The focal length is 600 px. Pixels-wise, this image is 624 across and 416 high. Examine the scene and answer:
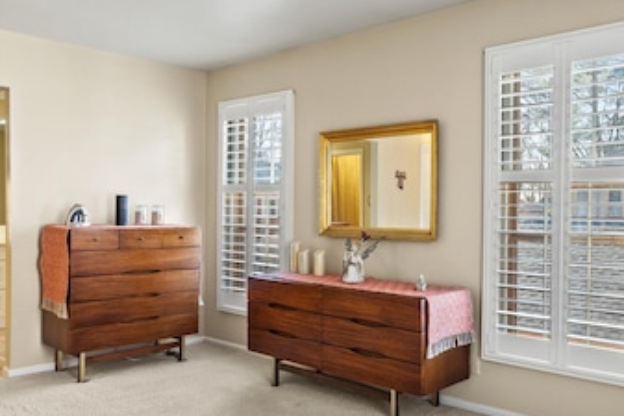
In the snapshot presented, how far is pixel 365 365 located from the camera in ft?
11.9

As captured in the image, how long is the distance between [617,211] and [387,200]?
1.60m

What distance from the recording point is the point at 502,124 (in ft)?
11.6

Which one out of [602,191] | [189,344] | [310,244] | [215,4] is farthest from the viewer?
[189,344]

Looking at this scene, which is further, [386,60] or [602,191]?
[386,60]

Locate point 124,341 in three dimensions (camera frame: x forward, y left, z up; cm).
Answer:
(483, 142, -104)

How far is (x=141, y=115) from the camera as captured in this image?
219 inches

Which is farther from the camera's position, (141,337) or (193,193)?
(193,193)

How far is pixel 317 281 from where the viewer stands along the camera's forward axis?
4.07 metres

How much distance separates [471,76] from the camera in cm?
373

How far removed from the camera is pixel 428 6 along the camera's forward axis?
3.87m

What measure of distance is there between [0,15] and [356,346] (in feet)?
10.9

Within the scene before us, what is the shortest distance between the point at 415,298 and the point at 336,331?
696 mm

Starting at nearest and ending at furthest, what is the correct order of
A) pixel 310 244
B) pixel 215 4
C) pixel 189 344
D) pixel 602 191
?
pixel 602 191
pixel 215 4
pixel 310 244
pixel 189 344

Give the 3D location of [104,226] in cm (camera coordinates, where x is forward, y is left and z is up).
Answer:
(493, 159, -15)

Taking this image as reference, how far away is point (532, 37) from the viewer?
3.41 meters

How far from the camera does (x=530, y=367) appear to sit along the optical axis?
3371mm

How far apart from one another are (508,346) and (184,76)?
3.93m

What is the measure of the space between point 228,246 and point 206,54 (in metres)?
1.71

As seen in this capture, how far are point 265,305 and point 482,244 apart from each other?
164 centimetres

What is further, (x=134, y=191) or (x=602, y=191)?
(x=134, y=191)

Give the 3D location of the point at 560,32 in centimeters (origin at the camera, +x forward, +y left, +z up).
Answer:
(328, -141, 100)

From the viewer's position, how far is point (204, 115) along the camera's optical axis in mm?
5994
